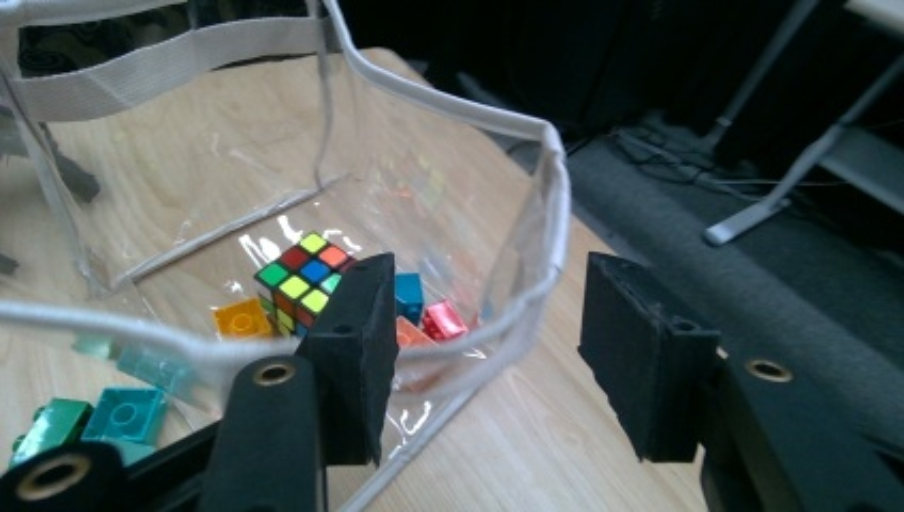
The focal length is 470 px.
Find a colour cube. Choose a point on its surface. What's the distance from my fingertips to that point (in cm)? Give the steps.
Where the fingertips would meet: at (488, 283), depth ≈ 11.2 cm
Colour cube: at (297, 282), depth ≈ 30.7 cm
Ahead = object depth - fingertip depth = 30.7 - 11.2 = 19.5 cm
Right of the fingertips ≈ -11.1 cm
Down from the fingertips ≈ 1.1 cm
Straight-line distance = √(ahead² + right² + down²) = √(19.5² + (-11.1)² + 1.1²) = 22.5 cm
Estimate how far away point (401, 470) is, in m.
0.298
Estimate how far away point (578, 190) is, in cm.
162.0
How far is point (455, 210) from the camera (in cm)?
46.9
